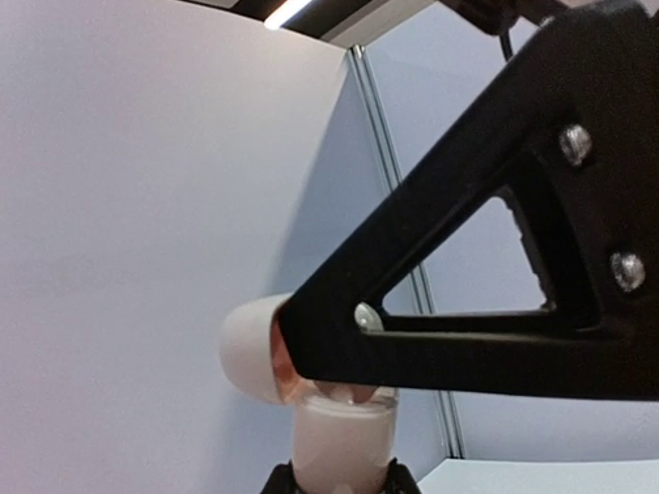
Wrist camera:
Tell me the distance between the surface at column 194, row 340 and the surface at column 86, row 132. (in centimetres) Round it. 31
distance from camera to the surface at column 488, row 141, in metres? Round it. 0.07
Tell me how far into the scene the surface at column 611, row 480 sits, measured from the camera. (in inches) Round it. 21
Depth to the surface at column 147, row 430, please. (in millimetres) 486
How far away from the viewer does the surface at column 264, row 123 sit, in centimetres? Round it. 74
